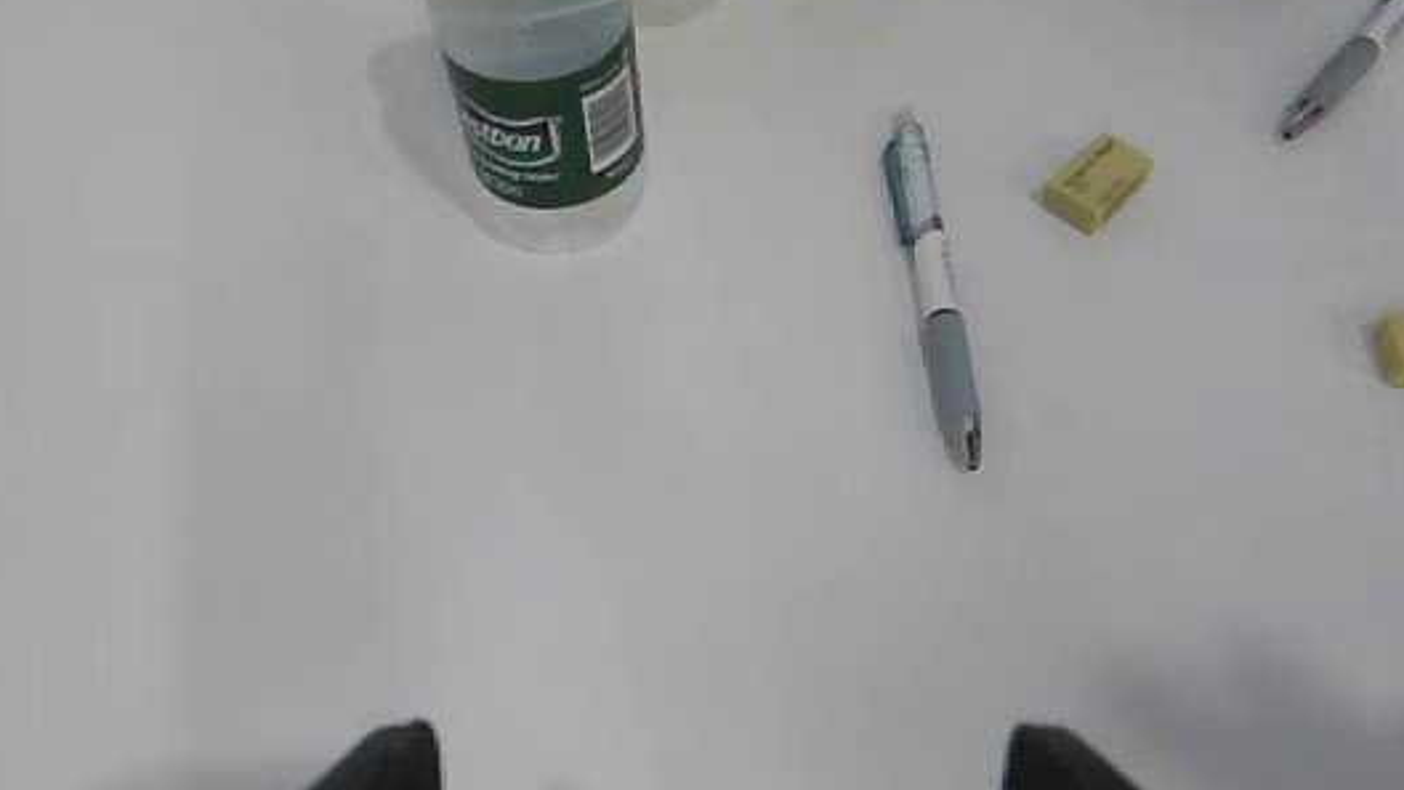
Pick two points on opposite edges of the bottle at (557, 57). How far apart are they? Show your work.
Real size ≈ 5.4 cm
Opposite edges: (449, 70), (634, 49)
Size in pixels = √((634 - 449)² + (70 - 49)²) = 186 px
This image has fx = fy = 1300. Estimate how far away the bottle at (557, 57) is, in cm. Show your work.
Distance from the camera = focal length × real size / size in pixels = 1300 × 5.4 / 186 = 37.7 cm
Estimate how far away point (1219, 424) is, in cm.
38.9
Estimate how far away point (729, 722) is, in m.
0.345
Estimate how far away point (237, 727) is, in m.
0.349
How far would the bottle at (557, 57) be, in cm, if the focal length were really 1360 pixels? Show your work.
Distance from the camera = focal length × real size / size in pixels = 1360 × 5.4 / 186 = 39.5 cm
